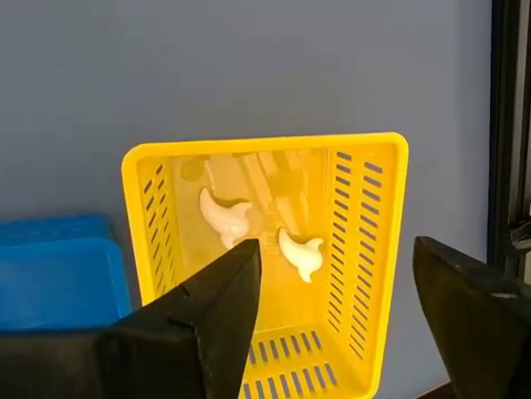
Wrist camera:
I'm aiming for the blue basket @ x=39, y=278: left or right from here? left
Seen from my wrist camera, is the blue basket @ x=39, y=278 above or below my line, and how far (inches)? 1.7 inches down
How far does the hand have to reach forward to get level with the yellow basket @ x=319, y=182 (inches)? 4.1 inches
Along the gripper's pointing direction, would the blue basket @ x=39, y=278 lie beyond a 4 inches advance? no
The small white plastic ghost trinket @ x=228, y=221: left or right of the hand? left
Ignoring left-right and up-down, how far ahead of the fingers along the gripper's pointing direction is the small white plastic ghost trinket @ x=228, y=221 (inches)? 3.1 inches
